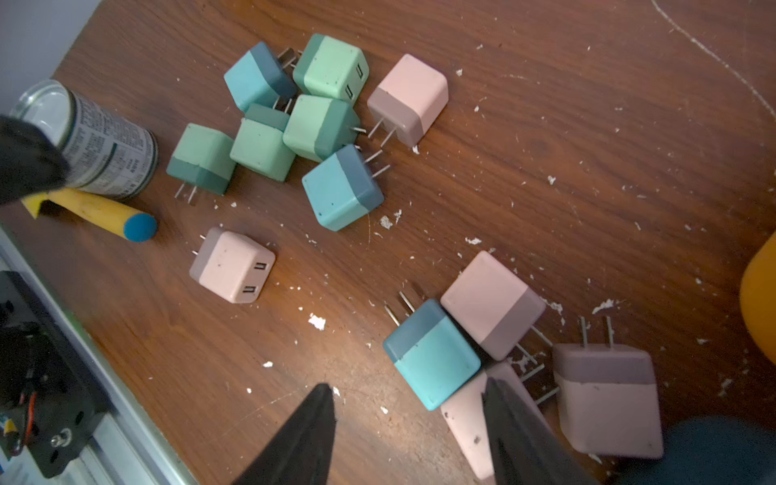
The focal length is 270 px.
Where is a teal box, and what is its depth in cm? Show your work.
Pixel: (432, 356)
Edges: (402, 376), (460, 333)
Span in pixels = √((460 - 402)² + (376 - 333)²) = 72 px
Physical span ≈ 4.2 cm
Distance from the camera = focal length · physical span / span in pixels = 270 · 4.2 / 72 = 15.8 cm
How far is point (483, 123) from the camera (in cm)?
21.5
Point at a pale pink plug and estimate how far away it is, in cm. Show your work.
Pixel: (233, 263)
Edges: (200, 248), (263, 284)
Span in pixels = √((263 - 200)² + (284 - 248)²) = 73 px
Physical span ≈ 5.6 cm
Distance from the camera = focal length · physical span / span in pixels = 270 · 5.6 / 73 = 20.7 cm
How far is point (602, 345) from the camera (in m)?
0.16
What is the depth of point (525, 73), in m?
0.22
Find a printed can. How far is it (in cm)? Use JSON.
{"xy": [109, 150], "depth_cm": 24.1}
